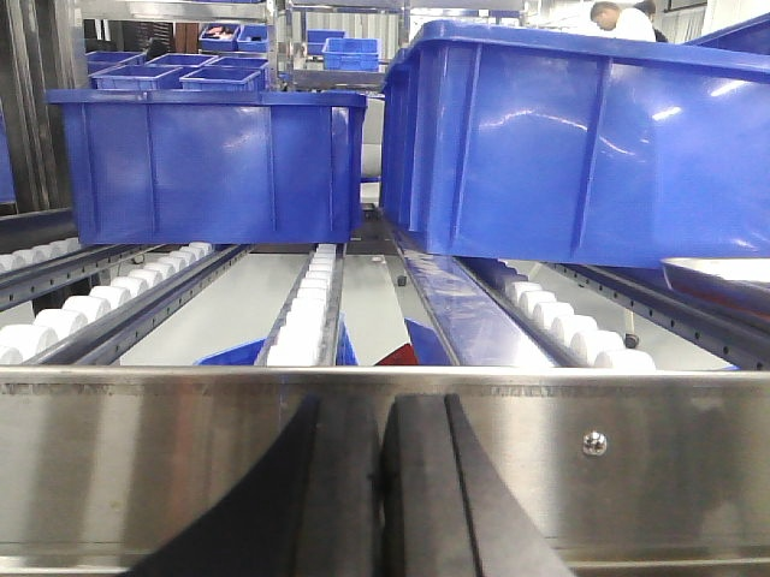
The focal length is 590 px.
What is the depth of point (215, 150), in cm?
66.2
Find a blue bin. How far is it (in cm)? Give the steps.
Position in the image: (538, 144)
Edges: (571, 261), (586, 38)
Apparent size = sqrt((586 - 571)^2 + (261 - 38)^2) = 224 px
True size ≈ 17.2 cm
Distance from the camera = focal length * true size / apparent size = 590 * 17.2 / 224 = 45.3 cm
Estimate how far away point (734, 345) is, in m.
0.42
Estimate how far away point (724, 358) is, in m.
0.43
